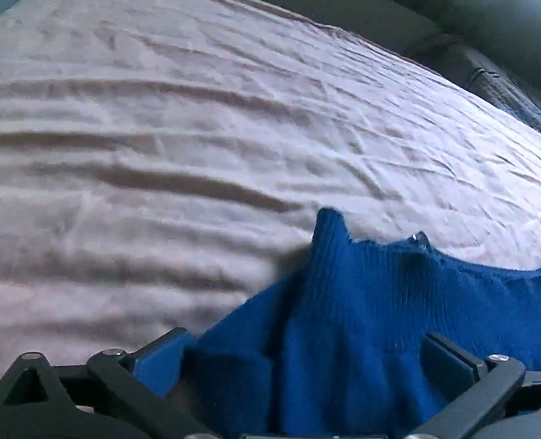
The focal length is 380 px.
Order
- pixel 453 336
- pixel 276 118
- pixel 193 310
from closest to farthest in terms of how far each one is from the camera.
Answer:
pixel 193 310, pixel 453 336, pixel 276 118

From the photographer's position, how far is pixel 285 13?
0.44 m

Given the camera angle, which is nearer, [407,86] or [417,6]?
[407,86]

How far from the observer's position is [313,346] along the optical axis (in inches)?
5.44

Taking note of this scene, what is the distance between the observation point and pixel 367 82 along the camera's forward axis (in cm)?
37.6

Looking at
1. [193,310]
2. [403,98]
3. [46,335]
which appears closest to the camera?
[46,335]

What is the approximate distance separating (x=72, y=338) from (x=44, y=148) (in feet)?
0.35

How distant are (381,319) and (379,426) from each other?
0.181ft

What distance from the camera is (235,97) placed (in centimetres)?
26.2

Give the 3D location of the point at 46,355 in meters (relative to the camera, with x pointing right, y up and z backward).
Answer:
(-0.085, -0.048, -0.115)

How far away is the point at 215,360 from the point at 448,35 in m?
1.37

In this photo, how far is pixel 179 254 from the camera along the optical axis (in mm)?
164

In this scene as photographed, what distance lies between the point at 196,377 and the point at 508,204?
334mm

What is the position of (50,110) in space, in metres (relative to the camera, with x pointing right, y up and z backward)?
(-0.134, 0.067, -0.192)

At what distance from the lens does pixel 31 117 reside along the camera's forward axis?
0.18m

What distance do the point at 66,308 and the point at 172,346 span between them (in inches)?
2.02

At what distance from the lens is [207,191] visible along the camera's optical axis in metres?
0.19

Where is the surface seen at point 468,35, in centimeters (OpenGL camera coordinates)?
(70.0, 69.7, -112.1)

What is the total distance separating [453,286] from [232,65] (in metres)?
0.24

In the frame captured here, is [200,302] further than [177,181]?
No

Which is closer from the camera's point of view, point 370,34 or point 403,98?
point 403,98

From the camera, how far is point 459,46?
102.4 centimetres

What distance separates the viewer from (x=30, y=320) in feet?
0.40
